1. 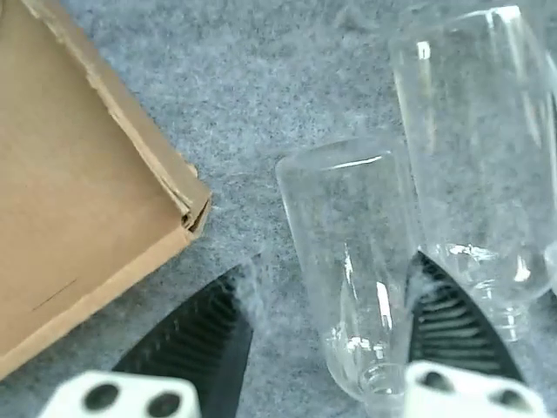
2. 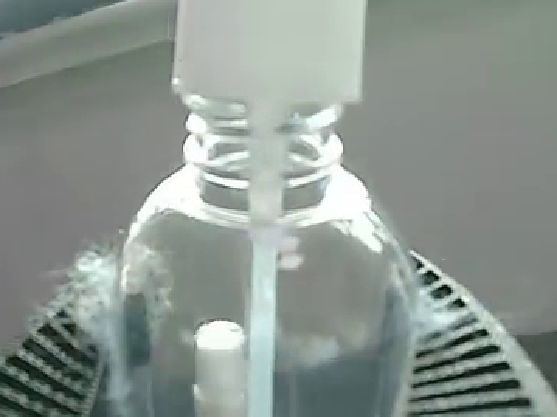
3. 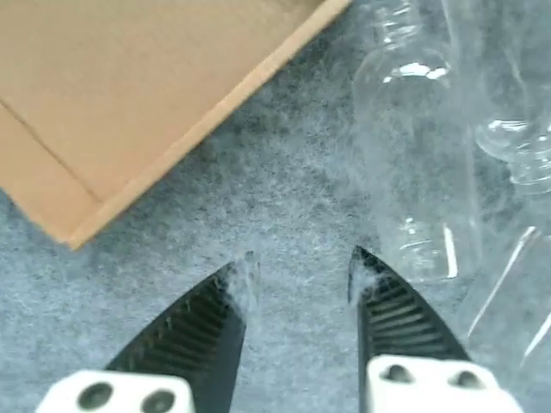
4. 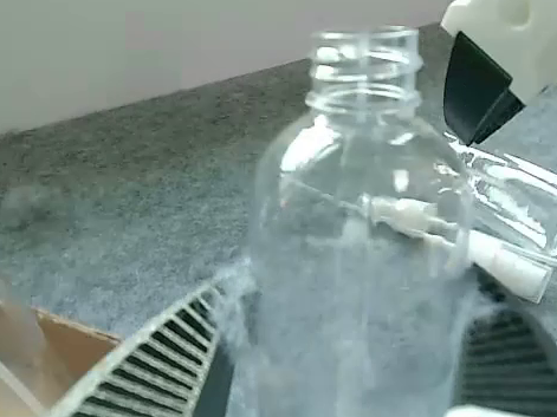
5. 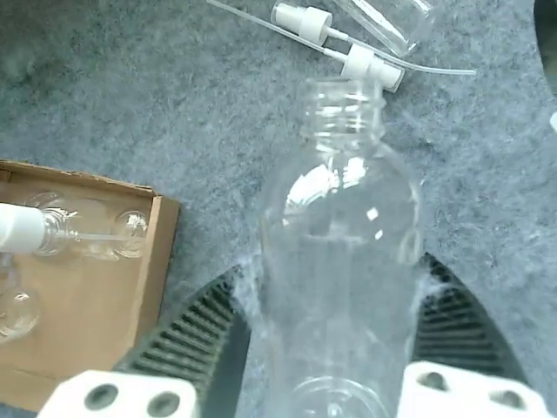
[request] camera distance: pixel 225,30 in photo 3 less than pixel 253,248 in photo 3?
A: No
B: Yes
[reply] B
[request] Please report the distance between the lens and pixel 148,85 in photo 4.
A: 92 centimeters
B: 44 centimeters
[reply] B
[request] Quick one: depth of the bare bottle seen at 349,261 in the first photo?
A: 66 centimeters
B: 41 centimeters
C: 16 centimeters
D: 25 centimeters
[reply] C
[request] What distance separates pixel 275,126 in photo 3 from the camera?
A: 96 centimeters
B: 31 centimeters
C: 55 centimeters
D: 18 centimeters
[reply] D
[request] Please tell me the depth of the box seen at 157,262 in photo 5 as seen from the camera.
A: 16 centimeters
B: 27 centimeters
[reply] B
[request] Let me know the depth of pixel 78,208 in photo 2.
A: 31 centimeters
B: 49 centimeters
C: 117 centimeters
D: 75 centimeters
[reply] B
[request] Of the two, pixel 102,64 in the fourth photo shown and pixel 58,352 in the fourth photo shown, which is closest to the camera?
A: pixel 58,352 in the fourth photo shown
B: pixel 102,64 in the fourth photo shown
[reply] A
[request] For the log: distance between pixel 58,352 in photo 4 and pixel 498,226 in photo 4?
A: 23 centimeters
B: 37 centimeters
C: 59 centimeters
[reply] A
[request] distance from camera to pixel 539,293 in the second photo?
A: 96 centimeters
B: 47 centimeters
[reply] B
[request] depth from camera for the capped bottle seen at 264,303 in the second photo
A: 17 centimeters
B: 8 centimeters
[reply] B
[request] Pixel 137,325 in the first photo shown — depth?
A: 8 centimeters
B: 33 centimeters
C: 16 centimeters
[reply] C
